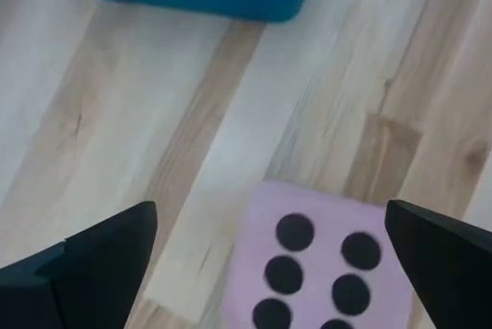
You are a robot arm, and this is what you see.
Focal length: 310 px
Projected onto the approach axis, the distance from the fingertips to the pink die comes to 7 centimeters.
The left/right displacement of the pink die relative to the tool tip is 4 centimeters right.
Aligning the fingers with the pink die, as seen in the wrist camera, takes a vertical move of 9 centimeters down.
